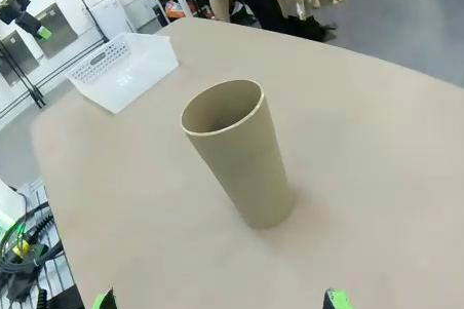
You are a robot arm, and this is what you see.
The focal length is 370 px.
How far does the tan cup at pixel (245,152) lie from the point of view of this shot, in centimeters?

34 cm

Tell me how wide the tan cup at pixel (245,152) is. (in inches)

3 in

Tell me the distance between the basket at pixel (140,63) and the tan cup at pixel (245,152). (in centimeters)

51 cm

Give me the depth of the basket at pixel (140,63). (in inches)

30 in

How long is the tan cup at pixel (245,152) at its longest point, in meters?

0.17 m

